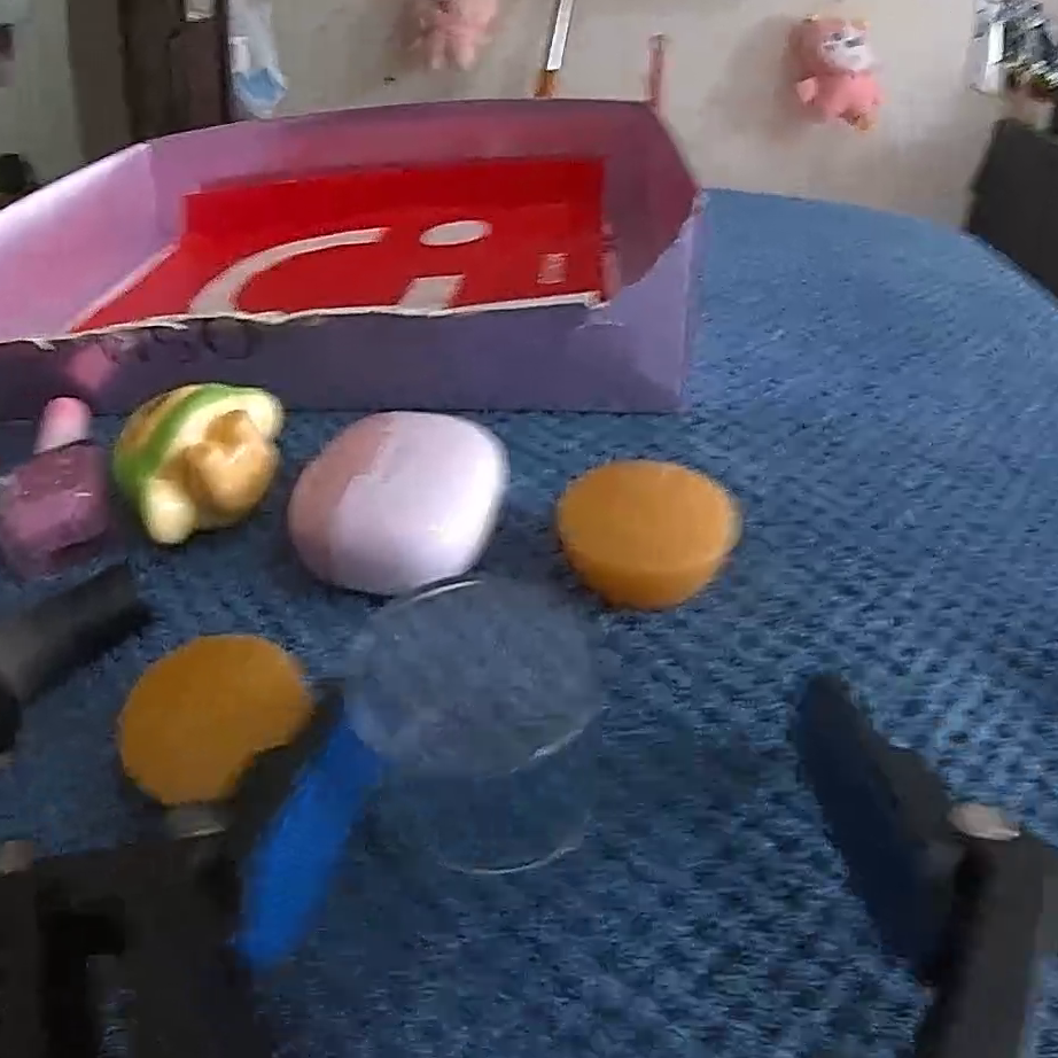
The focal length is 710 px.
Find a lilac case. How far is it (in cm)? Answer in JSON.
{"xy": [402, 500], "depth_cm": 14.8}
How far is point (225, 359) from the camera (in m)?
0.194
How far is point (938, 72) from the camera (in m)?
1.155
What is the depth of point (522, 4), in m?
1.115
